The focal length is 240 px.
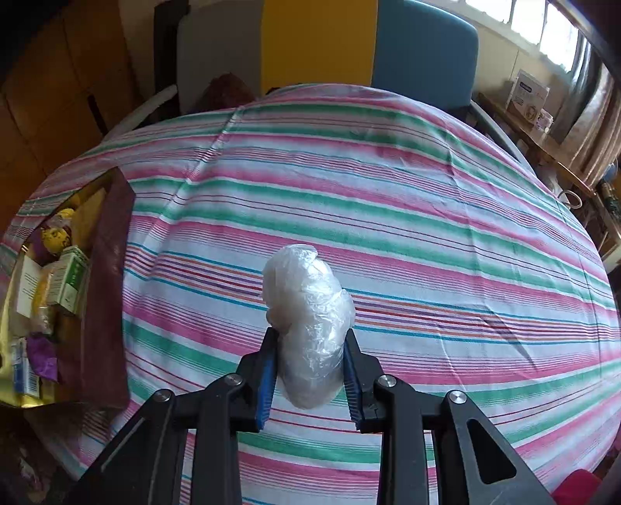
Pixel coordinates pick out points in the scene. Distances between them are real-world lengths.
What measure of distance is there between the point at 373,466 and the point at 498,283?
22.1cm

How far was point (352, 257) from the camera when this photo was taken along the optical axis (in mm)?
213

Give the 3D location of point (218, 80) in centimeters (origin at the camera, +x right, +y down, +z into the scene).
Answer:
(-33.1, -70.0, 62.2)

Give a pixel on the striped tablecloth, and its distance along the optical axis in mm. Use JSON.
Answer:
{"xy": [427, 240], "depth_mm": 227}

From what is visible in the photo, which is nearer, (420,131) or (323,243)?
(323,243)

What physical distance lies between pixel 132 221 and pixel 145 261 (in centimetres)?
7.2

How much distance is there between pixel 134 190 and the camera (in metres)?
0.261

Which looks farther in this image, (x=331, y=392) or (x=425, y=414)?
(x=331, y=392)

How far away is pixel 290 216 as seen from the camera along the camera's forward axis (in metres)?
0.233

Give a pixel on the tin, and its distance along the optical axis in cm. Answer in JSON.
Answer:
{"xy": [104, 287], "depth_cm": 15.4}

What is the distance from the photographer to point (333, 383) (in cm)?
9.6

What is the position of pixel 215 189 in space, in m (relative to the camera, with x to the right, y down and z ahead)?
(-0.108, -0.094, 0.249)

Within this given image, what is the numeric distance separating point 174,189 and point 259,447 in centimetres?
29.4

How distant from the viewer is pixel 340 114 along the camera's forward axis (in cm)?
29.9

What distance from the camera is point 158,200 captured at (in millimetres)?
247

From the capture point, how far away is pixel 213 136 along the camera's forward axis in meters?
0.316

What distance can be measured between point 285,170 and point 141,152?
302 millimetres

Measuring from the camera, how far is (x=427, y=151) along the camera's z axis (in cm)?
28.5

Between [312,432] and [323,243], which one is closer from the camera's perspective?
[312,432]
